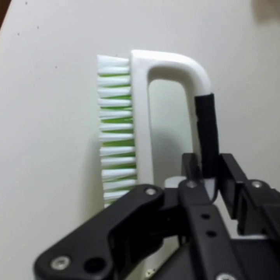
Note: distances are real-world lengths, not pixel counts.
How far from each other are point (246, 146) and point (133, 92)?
0.311 feet

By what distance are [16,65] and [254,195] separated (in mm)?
169

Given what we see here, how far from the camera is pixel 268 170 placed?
0.646 feet

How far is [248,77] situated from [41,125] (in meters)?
0.145

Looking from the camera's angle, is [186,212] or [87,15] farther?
[87,15]

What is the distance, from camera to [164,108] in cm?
19.5

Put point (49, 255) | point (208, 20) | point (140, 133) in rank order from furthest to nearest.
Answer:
point (208, 20) → point (140, 133) → point (49, 255)

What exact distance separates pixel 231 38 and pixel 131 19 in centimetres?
6.9

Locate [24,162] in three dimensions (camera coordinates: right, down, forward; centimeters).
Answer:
(-7.9, 1.6, 20.0)

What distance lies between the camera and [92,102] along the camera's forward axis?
0.196 metres

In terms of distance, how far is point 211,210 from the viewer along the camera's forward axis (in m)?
0.099

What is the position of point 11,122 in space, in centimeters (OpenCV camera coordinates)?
(-8.7, -1.2, 19.8)

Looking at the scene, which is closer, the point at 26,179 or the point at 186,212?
the point at 186,212

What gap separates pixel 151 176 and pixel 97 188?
0.062 meters

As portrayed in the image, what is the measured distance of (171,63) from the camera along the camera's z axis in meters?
0.152

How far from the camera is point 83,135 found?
0.198 meters

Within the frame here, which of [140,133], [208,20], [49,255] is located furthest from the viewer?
[208,20]

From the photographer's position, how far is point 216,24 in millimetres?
189

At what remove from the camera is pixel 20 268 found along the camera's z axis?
0.676ft

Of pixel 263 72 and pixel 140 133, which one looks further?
pixel 263 72

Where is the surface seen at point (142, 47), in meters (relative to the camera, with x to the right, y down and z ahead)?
(0.002, -0.062, 0.192)

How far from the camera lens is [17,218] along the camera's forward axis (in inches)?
8.01

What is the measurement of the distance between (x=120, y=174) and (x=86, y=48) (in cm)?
9.3
